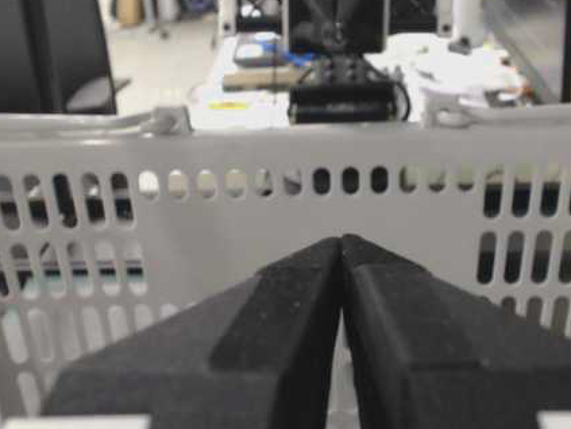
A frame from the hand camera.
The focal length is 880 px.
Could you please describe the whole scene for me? Two dark gripper fingers point towards the slotted wall of a light grey plastic basket. Behind it is a blurry, cluttered work area with a pale surface, black equipment and various items. A dark chair-like shape stands on the left.
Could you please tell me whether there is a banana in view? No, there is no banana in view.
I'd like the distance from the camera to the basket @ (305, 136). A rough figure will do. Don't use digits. Thirty-eight centimetres.
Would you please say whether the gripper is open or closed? The gripper looks closed, with its two dark fingers meeting at their tips.
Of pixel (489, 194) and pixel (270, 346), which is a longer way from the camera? Pixel (489, 194).
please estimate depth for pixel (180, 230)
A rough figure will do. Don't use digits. Forty centimetres.
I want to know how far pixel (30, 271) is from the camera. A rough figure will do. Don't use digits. Forty-one centimetres.
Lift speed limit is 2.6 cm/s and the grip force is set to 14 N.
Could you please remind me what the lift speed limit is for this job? The lift speed limit is 2.6 cm/s.
